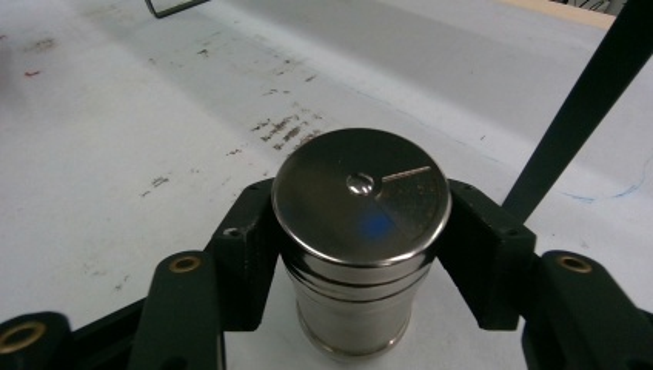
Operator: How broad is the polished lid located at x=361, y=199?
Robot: approx. 4.1 centimeters
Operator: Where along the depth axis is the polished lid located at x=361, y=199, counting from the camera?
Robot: approx. 7.7 centimeters
